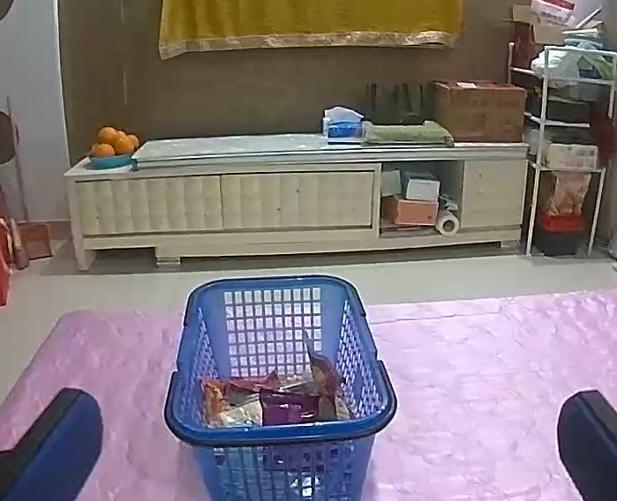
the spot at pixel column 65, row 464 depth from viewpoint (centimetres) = 9.9
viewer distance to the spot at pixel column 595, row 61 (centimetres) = 174.0
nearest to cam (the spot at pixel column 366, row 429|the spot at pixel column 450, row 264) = spot at pixel column 366, row 429
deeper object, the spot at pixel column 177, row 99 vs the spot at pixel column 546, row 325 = spot at pixel column 177, row 99
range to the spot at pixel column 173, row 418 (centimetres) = 39.4
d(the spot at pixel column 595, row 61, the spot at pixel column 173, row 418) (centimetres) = 197.6
